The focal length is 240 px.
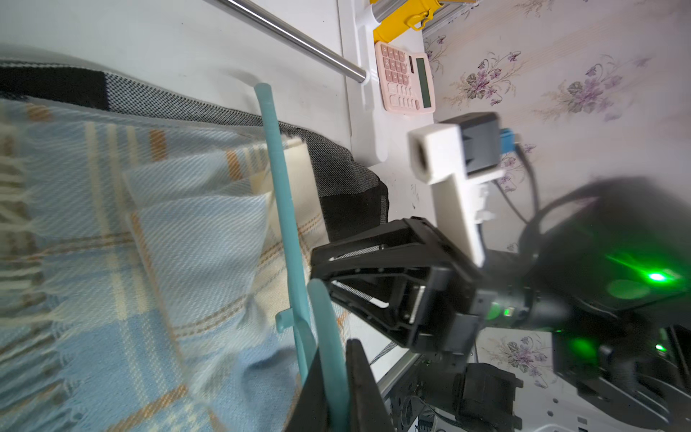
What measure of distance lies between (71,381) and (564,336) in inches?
12.34

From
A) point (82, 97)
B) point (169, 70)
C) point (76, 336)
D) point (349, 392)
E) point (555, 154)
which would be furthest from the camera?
point (555, 154)

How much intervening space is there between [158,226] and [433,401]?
17.84 inches

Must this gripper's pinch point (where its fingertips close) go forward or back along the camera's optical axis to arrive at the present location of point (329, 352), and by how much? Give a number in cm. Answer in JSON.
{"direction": "back", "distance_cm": 2.1}

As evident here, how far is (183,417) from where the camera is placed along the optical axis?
0.533ft

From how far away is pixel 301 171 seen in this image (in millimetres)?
242

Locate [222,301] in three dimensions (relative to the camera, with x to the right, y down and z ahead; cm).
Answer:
(-7.0, 4.9, 14.2)

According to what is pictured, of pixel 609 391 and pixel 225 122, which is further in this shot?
pixel 225 122

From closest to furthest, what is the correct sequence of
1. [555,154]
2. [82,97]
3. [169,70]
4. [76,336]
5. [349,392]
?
[349,392] → [76,336] → [82,97] → [169,70] → [555,154]

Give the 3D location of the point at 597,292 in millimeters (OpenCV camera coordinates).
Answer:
(153, 44, 144)

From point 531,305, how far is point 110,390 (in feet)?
0.881

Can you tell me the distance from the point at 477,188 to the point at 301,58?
0.270 metres

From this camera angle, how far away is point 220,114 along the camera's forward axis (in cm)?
22.2

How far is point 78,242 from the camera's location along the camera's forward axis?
133 millimetres

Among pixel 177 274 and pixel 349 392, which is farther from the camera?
pixel 177 274

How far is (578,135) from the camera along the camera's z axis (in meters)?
0.524

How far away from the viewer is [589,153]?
51.5 centimetres

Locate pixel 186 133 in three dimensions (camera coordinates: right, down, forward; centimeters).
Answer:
(-11.4, -5.5, 17.8)

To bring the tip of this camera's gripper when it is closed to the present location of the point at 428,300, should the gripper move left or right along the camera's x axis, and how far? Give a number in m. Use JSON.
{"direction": "right", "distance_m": 0.055}

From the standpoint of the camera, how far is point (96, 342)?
13.6cm

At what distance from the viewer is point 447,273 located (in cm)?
15.1

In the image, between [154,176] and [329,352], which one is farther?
[154,176]

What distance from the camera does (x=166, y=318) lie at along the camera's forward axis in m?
0.143

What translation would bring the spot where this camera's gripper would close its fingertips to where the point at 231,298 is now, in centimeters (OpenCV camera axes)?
(-6.6, -0.2, 5.1)

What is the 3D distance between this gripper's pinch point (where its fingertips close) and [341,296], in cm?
7.6

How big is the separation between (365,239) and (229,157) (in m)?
0.117

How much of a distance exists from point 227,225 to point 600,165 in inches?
28.22
